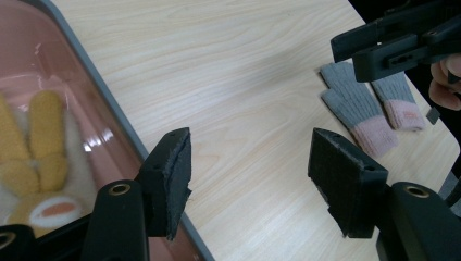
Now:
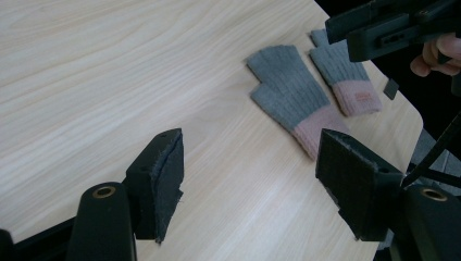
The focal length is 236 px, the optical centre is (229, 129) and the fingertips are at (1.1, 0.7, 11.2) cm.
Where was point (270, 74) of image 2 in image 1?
[337, 82]
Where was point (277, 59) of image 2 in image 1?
[343, 72]
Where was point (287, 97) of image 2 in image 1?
[349, 102]
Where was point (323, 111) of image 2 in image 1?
[377, 119]
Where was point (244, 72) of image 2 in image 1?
[316, 77]
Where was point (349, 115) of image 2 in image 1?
[397, 128]
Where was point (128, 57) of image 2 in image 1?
[238, 50]
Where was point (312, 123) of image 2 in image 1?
[368, 126]
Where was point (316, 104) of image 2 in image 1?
[371, 113]
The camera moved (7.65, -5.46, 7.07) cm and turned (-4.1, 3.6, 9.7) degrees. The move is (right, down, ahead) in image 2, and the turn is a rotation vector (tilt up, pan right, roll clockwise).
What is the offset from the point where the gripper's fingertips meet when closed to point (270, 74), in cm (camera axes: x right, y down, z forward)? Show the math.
Same point in image 1: (337, 82)
Lens distortion: small
With the camera's turn undone = (337, 82) rotated by (4.1, -3.6, -9.7) degrees = (311, 49)
Parallax in x = 311 − 270 = 41 px
Pixels from centre = 311 − 229 = 82 px
Depth = (focal length × move right − pixels from centre × move ahead) ÷ parallax = (236 × 7.65 − 82 × 7.07) ÷ 41 = (1805.4 − 579.74) ÷ 41 = 1225.66 ÷ 41 = 29.9 cm
Right of the camera = (x − centre x) × depth ÷ focal length = (270 − 229) × 29.9 ÷ 236 = 5.2 cm
Down from the camera = (y − centre y) × depth ÷ focal length = (74 − 129) × 29.9 ÷ 236 = -7.0 cm
From the fingertips = (right, down, depth) − fingertips = (5.2, -7.0, 29.9) − (1.1, 0.7, 11.2) = (4.1, -7.7, 18.7) cm
Would closing now pinch that exact spot? no
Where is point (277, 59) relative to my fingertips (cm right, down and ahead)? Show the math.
Same point in image 1: (343, 72)
Lens distortion: small
With the camera's turn undone = (343, 72) rotated by (4.1, -3.6, -9.7) degrees = (315, 38)
Parallax in x = 315 − 277 = 38 px
Pixels from centre = 315 − 229 = 86 px
Depth = (focal length × move right − pixels from centre × move ahead) ÷ parallax = (236 × 7.65 − 86 × 7.07) ÷ 38 = (1805.4 − 608.02) ÷ 38 = 1197.38 ÷ 38 = 31.5 cm
Right of the camera = (x − centre x) × depth ÷ focal length = (277 − 229) × 31.5 ÷ 236 = 6.4 cm
Down from the camera = (y − centre y) × depth ÷ focal length = (59 − 129) × 31.5 ÷ 236 = -9.3 cm
From the fingertips = (right, down, depth) − fingertips = (6.4, -9.3, 31.5) − (1.1, 0.7, 11.2) = (5.3, -10.0, 20.3) cm
Would closing now pinch that exact spot? no
